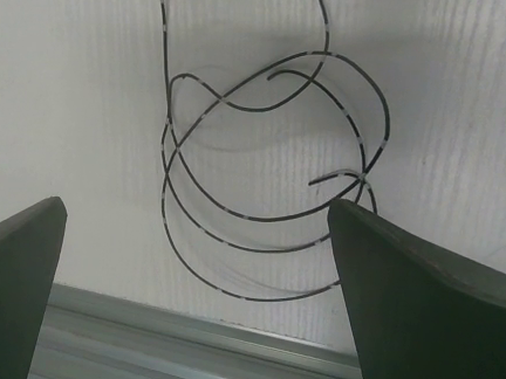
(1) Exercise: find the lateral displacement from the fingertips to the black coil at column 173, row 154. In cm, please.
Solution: 1.0 cm left
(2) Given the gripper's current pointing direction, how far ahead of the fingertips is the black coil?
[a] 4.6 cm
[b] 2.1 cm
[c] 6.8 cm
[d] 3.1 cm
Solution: [c]
